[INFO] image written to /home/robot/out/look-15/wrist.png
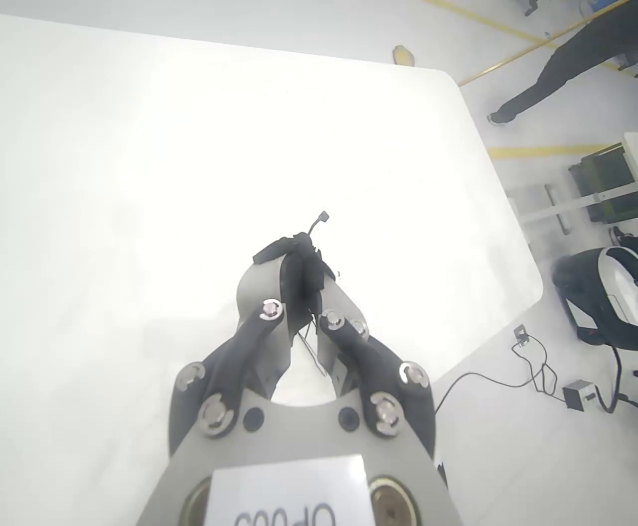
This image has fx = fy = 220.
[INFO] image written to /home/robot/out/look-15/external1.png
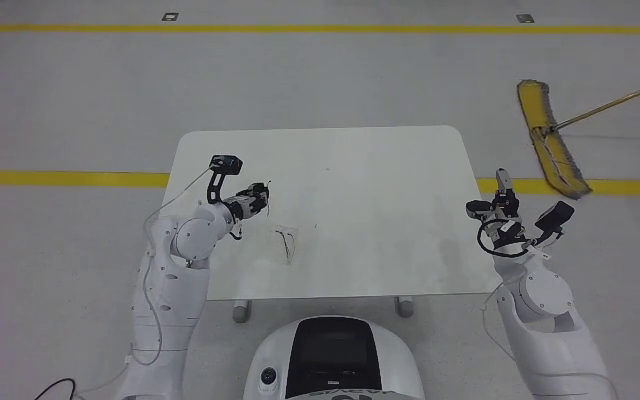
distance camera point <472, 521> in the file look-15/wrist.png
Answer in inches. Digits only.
42.7

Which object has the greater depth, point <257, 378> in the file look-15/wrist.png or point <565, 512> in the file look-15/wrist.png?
point <565, 512> in the file look-15/wrist.png

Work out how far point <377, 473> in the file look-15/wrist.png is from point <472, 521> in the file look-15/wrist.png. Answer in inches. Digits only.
70.2

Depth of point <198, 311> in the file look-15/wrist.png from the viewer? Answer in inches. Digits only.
9.9

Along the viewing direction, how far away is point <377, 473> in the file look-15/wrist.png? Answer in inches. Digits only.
2.0

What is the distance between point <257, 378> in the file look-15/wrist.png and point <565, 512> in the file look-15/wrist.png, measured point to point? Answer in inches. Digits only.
96.6

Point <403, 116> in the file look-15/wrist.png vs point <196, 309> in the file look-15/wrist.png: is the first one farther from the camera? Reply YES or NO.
YES

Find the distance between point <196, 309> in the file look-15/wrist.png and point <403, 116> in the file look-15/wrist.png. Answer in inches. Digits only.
20.7

